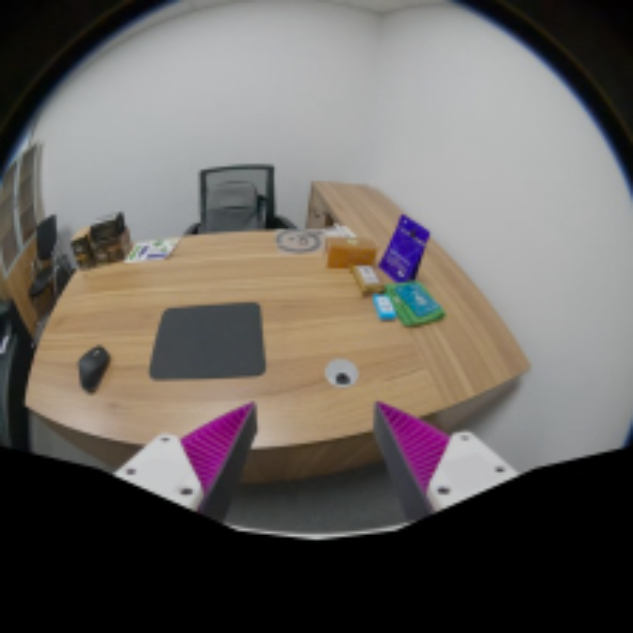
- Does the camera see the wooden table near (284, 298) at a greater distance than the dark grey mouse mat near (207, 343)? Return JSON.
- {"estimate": true}
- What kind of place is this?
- It looks like an office with plain white walls.
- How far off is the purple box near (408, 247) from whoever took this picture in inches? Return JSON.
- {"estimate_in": 27.6}
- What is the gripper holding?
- Nothing, it is empty.
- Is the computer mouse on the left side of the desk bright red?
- No, the mouse on the left is black.
